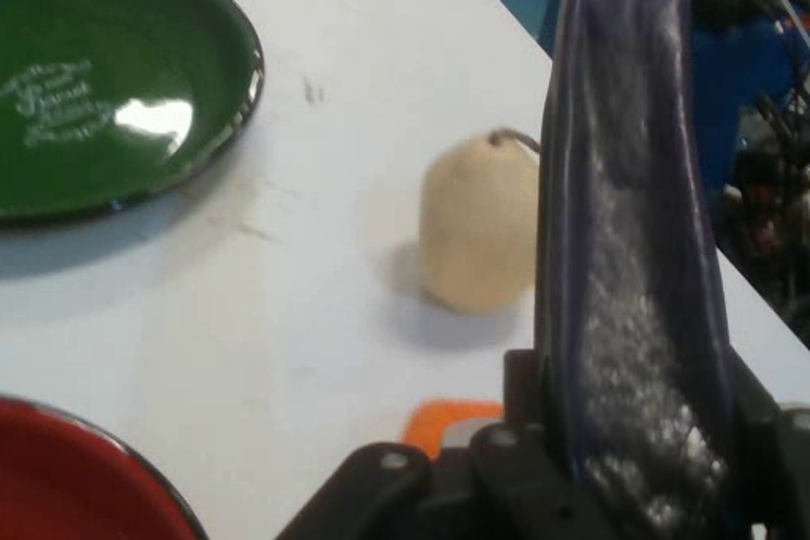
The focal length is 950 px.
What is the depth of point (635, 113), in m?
0.171
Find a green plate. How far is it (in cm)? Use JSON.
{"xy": [102, 70], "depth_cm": 53.6}
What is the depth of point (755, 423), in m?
0.146
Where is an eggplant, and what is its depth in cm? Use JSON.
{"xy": [632, 339], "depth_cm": 15.8}
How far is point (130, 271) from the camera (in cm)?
45.3
